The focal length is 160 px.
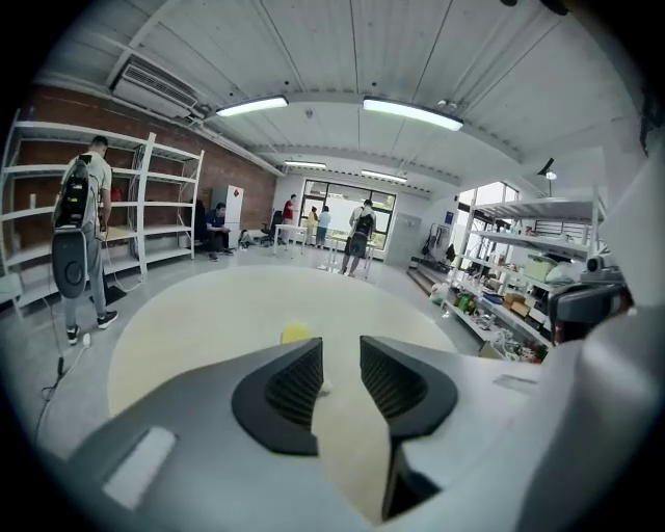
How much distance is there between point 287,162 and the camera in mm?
3970

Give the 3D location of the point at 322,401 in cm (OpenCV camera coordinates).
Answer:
(-2.5, 24.6, 22.5)

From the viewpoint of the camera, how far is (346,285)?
80.9 centimetres

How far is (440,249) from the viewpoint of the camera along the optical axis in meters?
5.12

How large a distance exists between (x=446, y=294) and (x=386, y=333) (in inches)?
110.34

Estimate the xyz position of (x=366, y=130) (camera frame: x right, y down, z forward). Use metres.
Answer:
(0.558, -2.526, 2.411)

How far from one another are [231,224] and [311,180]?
3.11 metres

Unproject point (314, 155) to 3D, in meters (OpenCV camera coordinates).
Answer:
(-0.581, -2.821, 3.579)

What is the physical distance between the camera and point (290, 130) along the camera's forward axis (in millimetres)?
2758

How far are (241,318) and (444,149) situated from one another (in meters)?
3.80

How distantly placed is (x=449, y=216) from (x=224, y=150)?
7.29 meters

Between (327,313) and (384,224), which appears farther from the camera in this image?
(384,224)

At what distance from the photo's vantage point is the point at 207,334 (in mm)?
298

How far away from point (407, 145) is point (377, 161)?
37.26 inches

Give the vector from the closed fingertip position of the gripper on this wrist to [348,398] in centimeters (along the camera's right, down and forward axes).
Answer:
(1.4, 19.9, 13.0)

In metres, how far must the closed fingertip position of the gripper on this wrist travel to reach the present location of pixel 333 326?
0.38

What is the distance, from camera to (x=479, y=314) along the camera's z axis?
192.0cm

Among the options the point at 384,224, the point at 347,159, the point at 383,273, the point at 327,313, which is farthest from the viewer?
the point at 384,224

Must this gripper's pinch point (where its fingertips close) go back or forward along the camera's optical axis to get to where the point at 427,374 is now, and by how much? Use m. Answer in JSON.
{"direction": "back", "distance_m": 0.055}

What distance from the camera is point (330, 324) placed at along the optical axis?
0.47 meters

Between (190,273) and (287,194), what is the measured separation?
13.974 feet

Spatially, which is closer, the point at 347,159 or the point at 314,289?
the point at 314,289

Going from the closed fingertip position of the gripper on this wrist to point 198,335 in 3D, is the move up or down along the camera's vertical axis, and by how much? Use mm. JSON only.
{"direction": "down", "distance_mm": 117}

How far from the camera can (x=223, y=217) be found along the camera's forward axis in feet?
9.74

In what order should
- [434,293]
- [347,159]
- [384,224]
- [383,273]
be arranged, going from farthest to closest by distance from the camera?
[384,224] > [383,273] > [347,159] > [434,293]

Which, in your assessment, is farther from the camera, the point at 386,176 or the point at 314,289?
the point at 386,176

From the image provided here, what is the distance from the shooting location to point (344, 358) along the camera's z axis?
0.34m
